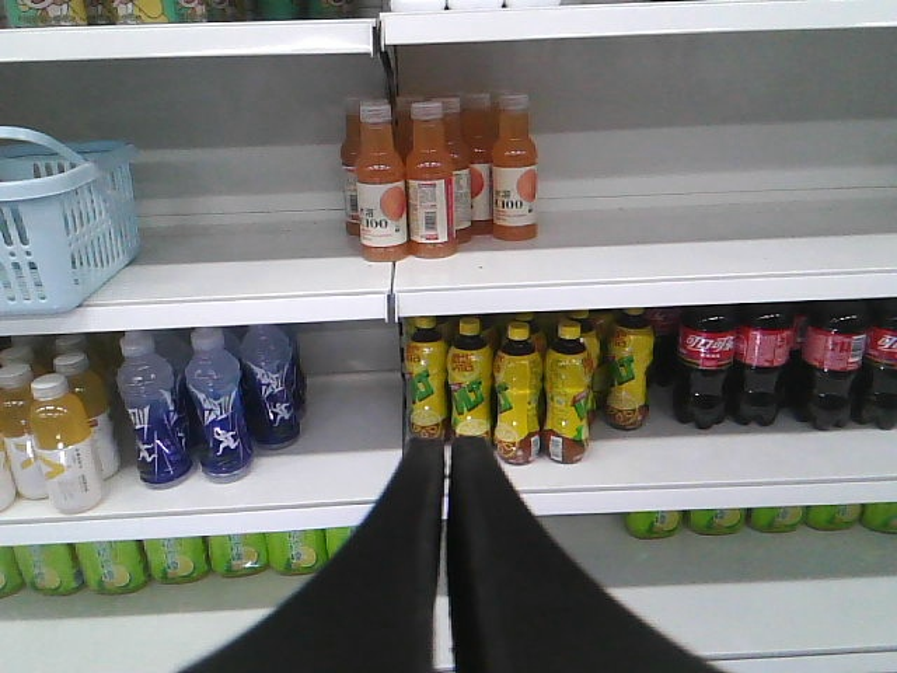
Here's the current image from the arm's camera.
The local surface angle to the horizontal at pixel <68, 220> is 83°.
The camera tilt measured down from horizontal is 26°.
